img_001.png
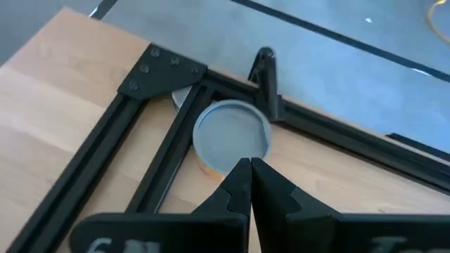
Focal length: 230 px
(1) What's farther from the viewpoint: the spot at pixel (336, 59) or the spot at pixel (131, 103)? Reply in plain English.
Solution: Looks like the spot at pixel (336, 59).
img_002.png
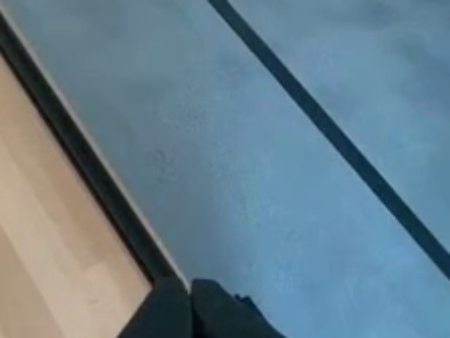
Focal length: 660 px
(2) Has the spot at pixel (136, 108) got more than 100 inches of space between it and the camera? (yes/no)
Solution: no
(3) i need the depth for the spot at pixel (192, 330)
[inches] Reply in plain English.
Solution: It's 3.3 inches away.
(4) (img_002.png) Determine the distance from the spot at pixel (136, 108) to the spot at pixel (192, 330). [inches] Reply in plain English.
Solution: About 72.1 inches apart.
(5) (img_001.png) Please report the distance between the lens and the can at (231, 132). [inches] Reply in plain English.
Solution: Looks like 7.4 inches.
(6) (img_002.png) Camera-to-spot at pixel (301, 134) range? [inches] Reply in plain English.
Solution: Somewhere near 81.8 inches.
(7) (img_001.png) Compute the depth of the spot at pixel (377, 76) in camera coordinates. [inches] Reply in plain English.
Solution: It's roughly 55.9 inches from the lens.
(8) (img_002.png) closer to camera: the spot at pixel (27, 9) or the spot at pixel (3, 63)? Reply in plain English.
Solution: The spot at pixel (3, 63) sits closer.
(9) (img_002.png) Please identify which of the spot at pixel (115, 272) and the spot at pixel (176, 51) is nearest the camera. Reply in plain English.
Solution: Looks like the spot at pixel (115, 272).
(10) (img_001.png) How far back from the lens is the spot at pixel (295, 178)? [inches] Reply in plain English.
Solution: 8.3 inches.
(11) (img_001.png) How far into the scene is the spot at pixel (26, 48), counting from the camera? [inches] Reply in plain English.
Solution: It's roughly 8.8 inches from the lens.
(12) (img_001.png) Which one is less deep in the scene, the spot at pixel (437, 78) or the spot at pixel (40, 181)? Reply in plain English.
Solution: The spot at pixel (40, 181) is nearer the lens.
